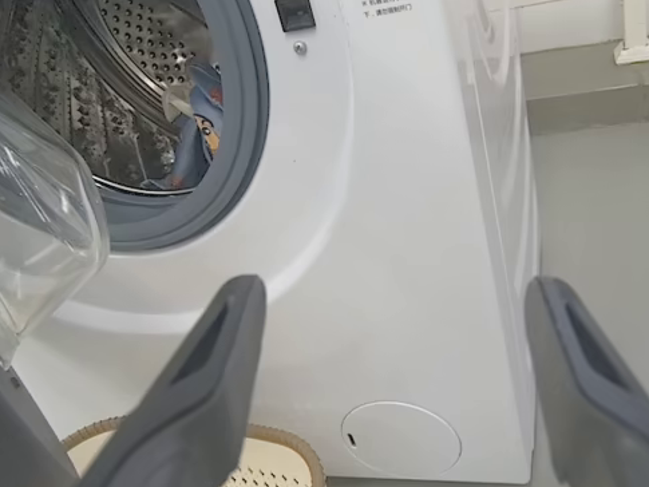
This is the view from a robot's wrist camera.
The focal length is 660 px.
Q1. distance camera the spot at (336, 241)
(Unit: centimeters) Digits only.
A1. 46.0

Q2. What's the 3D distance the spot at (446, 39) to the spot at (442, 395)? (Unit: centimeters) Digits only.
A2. 29.2

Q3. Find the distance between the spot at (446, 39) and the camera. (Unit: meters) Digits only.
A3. 0.354

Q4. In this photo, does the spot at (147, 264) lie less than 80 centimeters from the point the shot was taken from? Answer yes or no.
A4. yes

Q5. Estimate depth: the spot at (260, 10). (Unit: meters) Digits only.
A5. 0.389

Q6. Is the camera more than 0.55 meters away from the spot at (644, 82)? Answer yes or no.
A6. yes

